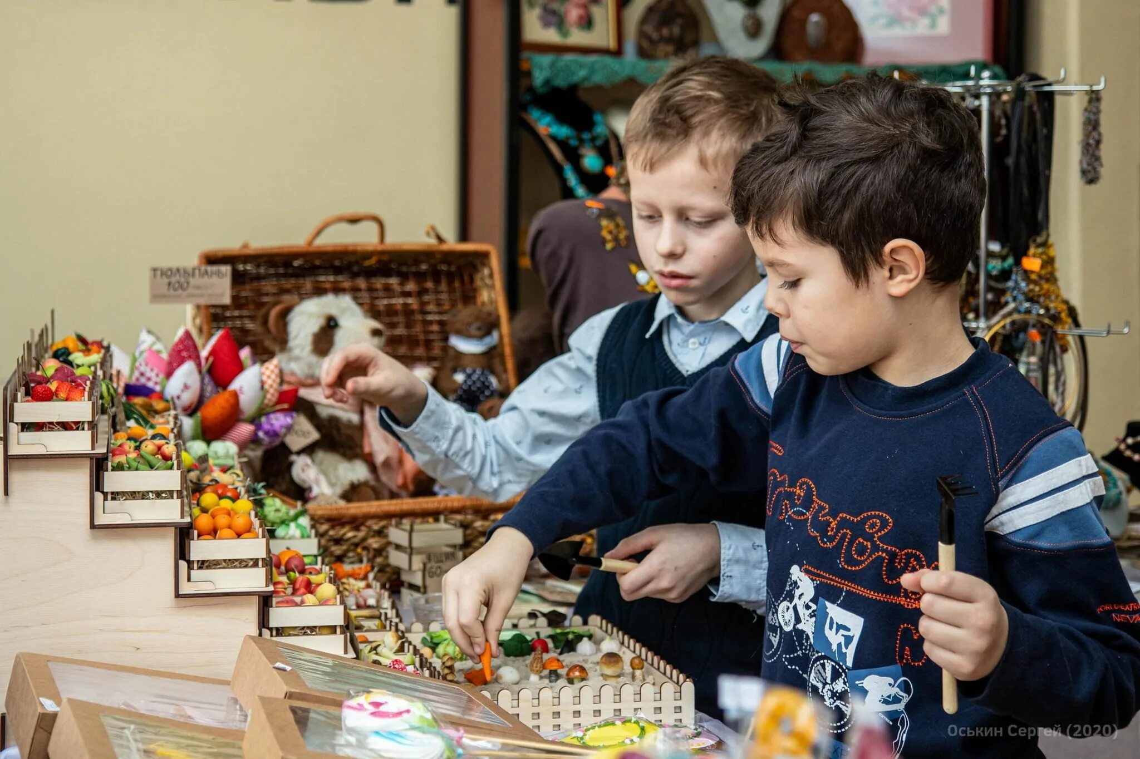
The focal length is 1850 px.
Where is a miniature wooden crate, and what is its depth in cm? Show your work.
Location: (604, 696)
Opposite edges: (461, 680), (691, 687)
Size in pixels = √((691 − 461)² + (687 − 680)²) = 230 px
Actual size ≈ 15.4 cm
Distance = focal length × actual size / size in pixels = 1850 × 15.4 / 230 = 123.9 cm
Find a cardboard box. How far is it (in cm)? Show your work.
Location: (357, 677)
Opposite edges: (239, 661), (535, 734)
Size in pixels = √((535 − 239)² + (734 − 661)²) = 305 px
Actual size ≈ 17.9 cm
Distance = focal length × actual size / size in pixels = 1850 × 17.9 / 305 = 108.6 cm
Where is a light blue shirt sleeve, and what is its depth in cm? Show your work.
Location: (514, 428)
Opposite edges: (428, 473), (619, 306)
Size in pixels = √((619 − 428)² + (473 − 306)²) = 254 px
Actual size ≈ 21.4 cm
Distance = focal length × actual size / size in pixels = 1850 × 21.4 / 254 = 155.9 cm
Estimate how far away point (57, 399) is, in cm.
124.4
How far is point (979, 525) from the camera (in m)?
1.118
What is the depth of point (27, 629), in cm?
123.2
